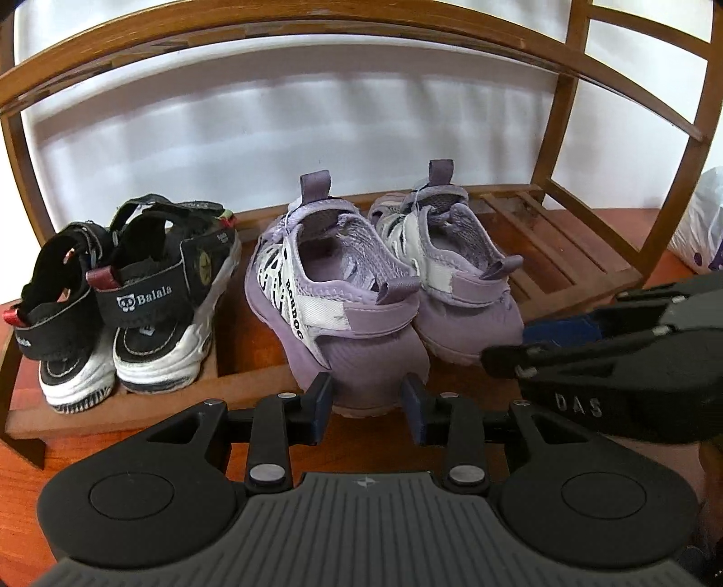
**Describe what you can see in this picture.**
A black gripper is in front of a wooden rack holding a pair of purple shoes and a pair of black and white sandals, with another black device at the right.

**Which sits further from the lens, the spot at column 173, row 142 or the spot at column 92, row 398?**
spot at column 173, row 142

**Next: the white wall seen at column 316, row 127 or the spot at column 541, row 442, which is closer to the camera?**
spot at column 541, row 442

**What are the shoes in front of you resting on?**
They are resting on a brown wooden slatted rack that stands against a white wall.

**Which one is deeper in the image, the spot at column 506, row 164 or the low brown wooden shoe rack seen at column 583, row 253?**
spot at column 506, row 164

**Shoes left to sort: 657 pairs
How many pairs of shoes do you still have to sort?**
657 pairs

